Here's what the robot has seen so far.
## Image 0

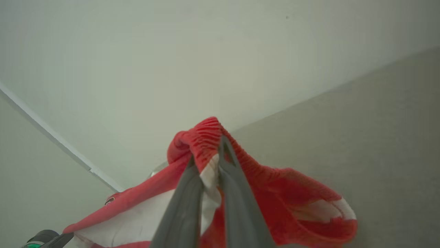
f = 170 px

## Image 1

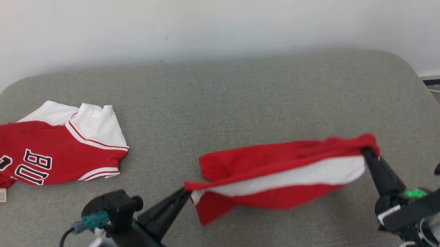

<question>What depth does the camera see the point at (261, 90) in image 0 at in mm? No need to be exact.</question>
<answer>The depth is 573 mm.</answer>
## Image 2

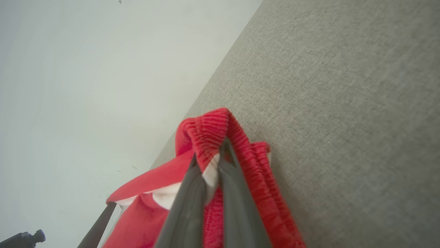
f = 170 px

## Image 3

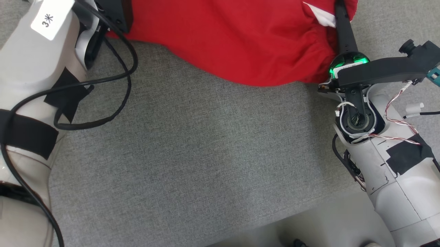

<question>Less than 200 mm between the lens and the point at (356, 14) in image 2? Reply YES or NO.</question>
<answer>YES</answer>
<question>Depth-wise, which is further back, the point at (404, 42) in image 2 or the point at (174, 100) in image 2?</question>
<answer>I'd go with the point at (174, 100) in image 2.</answer>
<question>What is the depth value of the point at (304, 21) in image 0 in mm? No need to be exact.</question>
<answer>Maybe 439 mm.</answer>
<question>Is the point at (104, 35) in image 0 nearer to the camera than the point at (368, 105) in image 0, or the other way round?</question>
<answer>The point at (368, 105) in image 0, by the look of it.</answer>
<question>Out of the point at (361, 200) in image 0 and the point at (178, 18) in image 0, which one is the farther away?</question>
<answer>The point at (178, 18) in image 0 is more distant.</answer>
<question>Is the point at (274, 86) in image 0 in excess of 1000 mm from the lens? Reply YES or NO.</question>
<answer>NO</answer>
